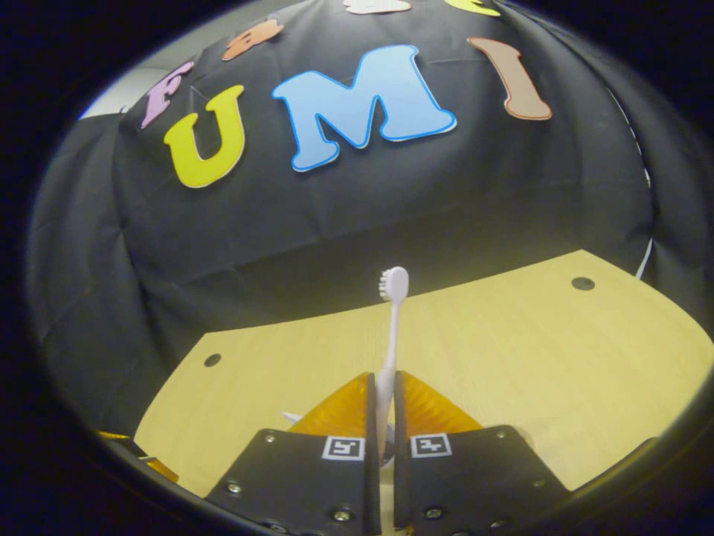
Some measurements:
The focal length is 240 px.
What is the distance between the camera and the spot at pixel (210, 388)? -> 14.8in
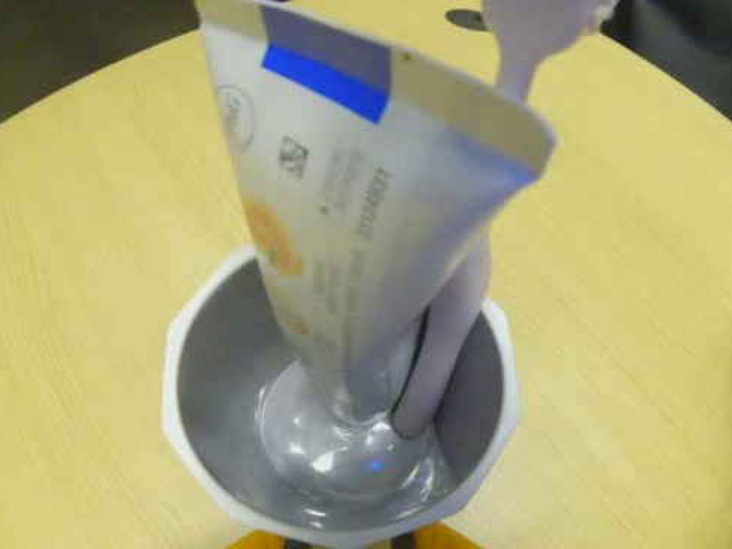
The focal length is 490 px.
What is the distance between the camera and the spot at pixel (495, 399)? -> 4.2in
